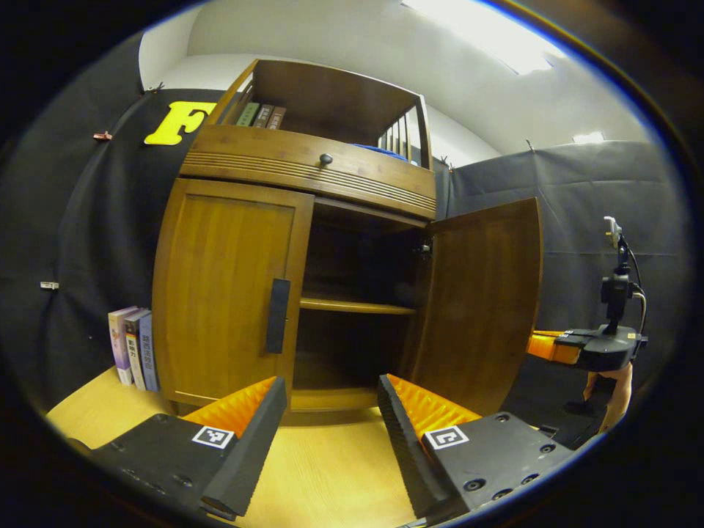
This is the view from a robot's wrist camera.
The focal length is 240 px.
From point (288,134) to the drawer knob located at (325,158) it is 112 mm.
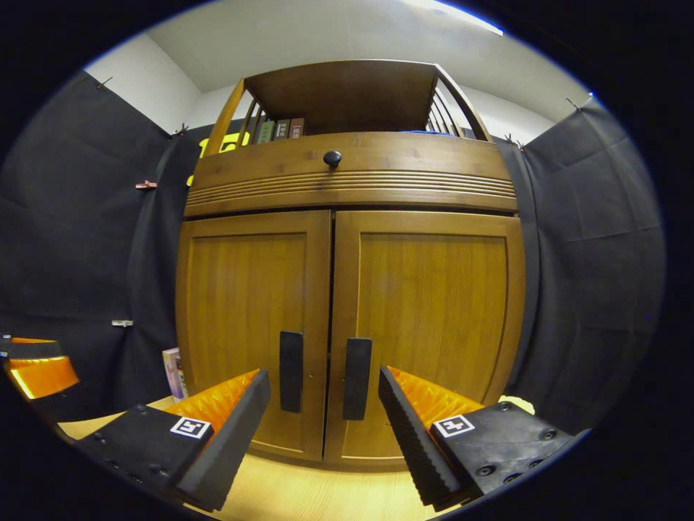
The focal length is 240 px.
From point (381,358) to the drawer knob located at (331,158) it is 314 mm.
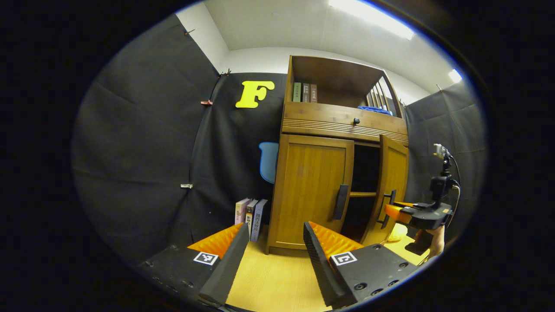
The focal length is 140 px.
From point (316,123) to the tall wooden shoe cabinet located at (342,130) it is 101 mm.
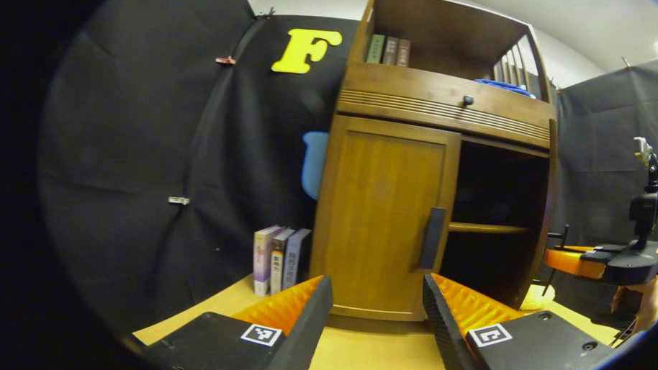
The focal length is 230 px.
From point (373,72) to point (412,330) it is 761 mm.
